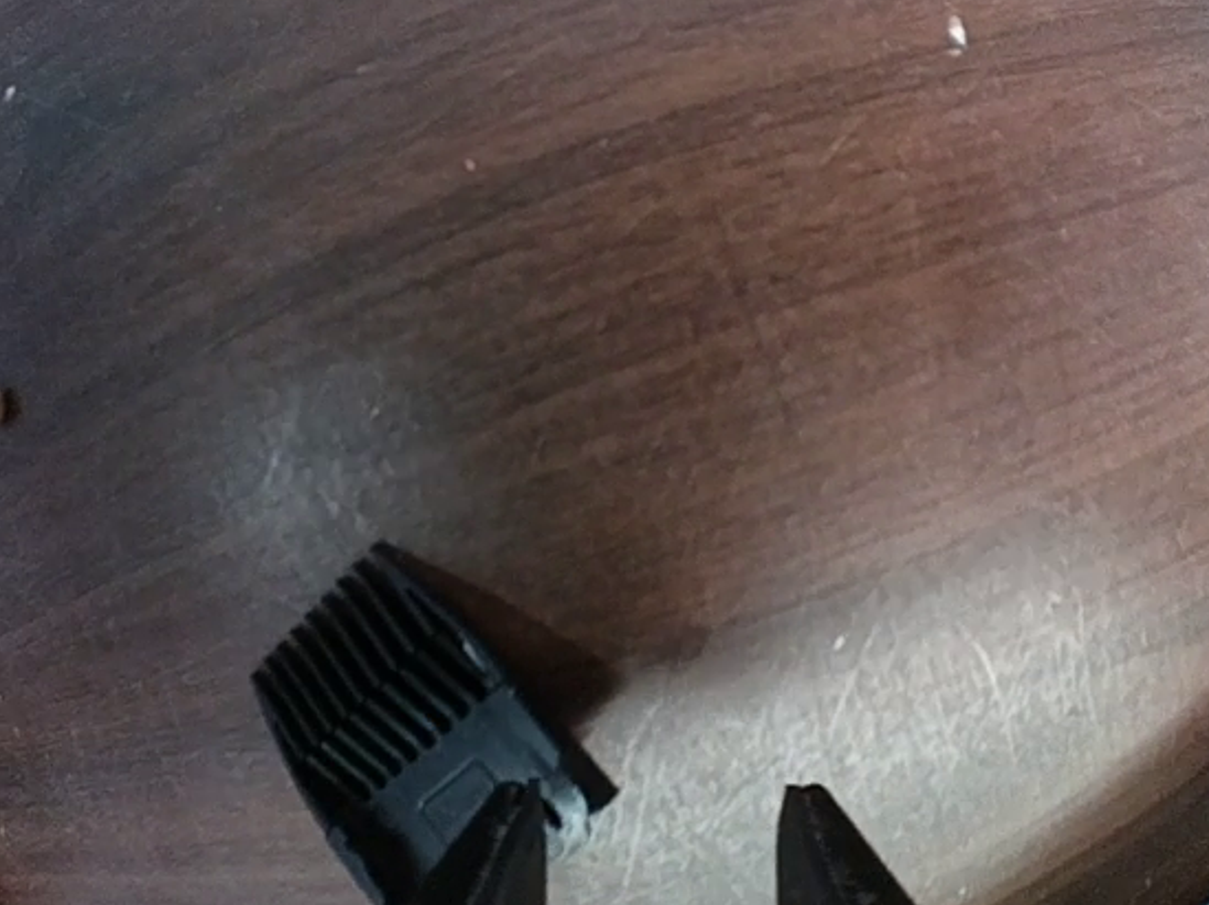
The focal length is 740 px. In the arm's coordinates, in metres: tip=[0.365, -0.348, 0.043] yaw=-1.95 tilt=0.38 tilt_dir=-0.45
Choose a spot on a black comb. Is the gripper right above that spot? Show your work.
Black comb: pixel (397, 716)
Spot straight below the gripper: (657, 726)
Error right in the image ≈ -0.045 m
Error up in the image ≈ 0.002 m
Image right, in the arm's axes = (cos(yaw), sin(yaw)) = (cos(-1.95), sin(-1.95)) = (-0.370, -0.929)
Image up, in the arm's axes = (-sin(yaw), cos(yaw)) = (0.929, -0.370)
Move = error right * image right + error up * image up = -0.045 * (-0.370, -0.929) + 0.002 * (0.929, -0.370) = (0.019, 0.041) m
Target = tip + move = (0.365, -0.348) + (0.019, 0.041) = (0.384, -0.307) m
Length of the move = sqrt(0.019^2 + 0.041^2) = 0.045 m
Lined up (within 0.02 m)? 0.045 >= 0.02, so no
